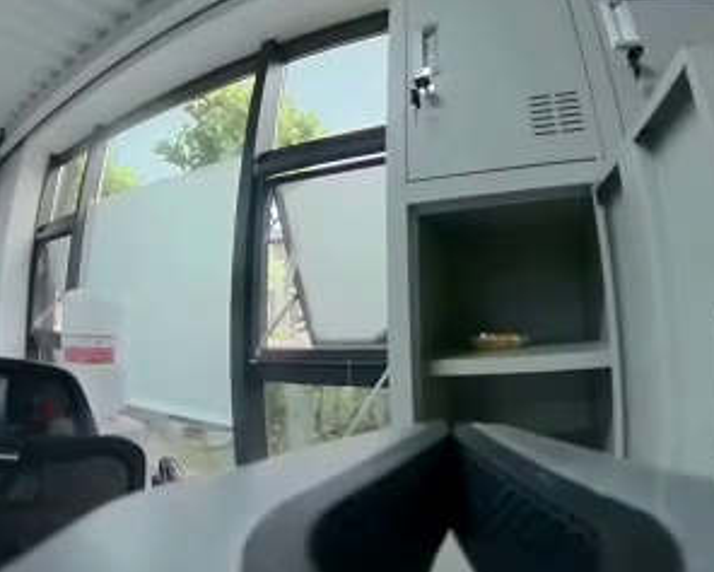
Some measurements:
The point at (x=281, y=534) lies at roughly 2.4 inches from the camera.
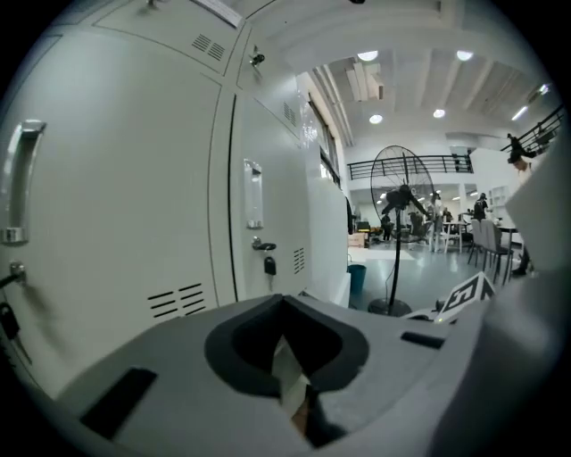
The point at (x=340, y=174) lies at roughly 182.8 inches from the camera.
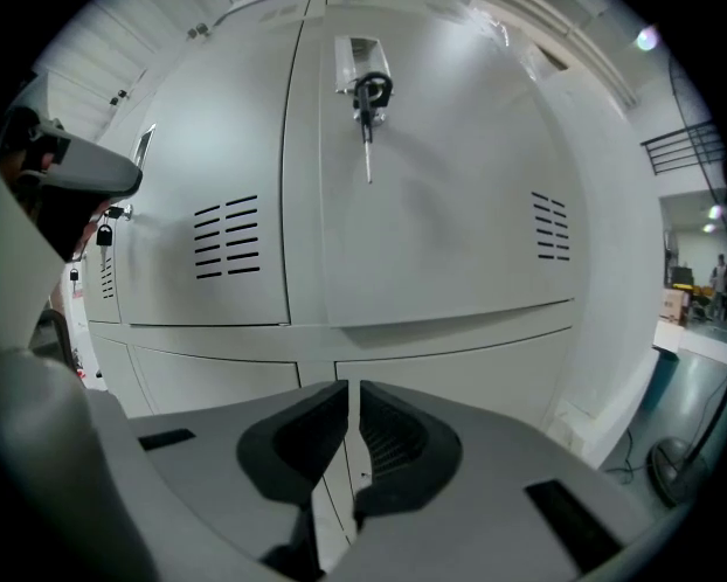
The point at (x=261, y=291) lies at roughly 4.6 inches from the camera.
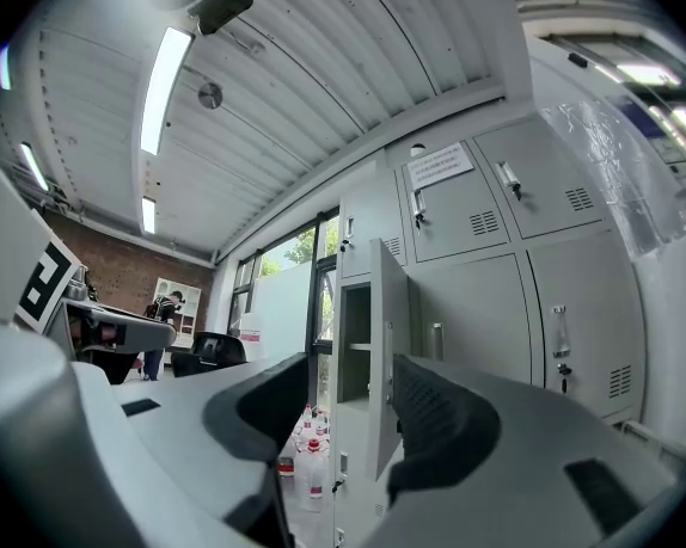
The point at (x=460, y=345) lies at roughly 14.5 inches from the camera.
